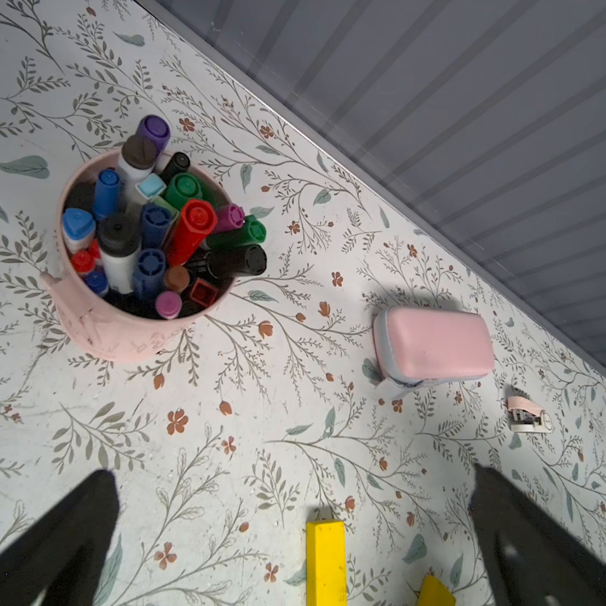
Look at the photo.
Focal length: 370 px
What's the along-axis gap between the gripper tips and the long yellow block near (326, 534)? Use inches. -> 4.4
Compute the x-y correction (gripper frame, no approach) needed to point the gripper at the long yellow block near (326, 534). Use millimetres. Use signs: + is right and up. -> [+28, -211]
